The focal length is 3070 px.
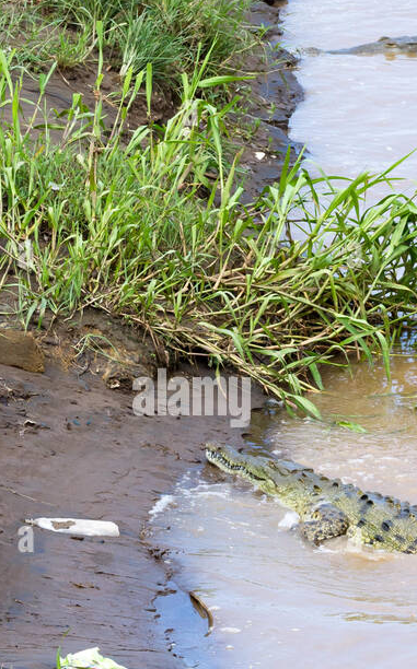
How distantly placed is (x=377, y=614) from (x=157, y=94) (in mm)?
6128

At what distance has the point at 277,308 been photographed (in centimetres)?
1322

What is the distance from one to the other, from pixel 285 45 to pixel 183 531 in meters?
8.59

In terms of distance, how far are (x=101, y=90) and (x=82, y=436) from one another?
4.14 meters

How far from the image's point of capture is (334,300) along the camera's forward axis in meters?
13.3

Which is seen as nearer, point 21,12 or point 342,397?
point 342,397

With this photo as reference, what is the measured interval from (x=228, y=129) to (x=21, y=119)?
230 centimetres

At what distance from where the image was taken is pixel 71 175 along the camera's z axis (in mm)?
12992

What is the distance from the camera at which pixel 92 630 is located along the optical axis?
9619 mm

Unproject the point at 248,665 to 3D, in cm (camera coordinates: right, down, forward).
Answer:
(13, 105, 974)

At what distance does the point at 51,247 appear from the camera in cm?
1253

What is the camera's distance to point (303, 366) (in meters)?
13.2

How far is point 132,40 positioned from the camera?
51.4 feet

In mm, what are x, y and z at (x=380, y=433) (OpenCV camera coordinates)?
(714, 411, 12763)

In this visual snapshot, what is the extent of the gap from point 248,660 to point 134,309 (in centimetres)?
310

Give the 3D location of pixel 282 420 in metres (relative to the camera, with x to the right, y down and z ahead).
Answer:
(0.31, 0.36, 12.93)

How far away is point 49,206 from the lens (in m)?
12.8

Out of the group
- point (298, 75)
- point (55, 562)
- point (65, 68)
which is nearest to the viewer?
point (55, 562)

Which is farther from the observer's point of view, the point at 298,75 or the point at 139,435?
the point at 298,75

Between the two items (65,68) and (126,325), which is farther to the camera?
(65,68)

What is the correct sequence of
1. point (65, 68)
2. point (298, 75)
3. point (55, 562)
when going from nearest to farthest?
1. point (55, 562)
2. point (65, 68)
3. point (298, 75)

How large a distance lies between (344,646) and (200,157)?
184 inches

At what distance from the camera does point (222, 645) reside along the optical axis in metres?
9.95
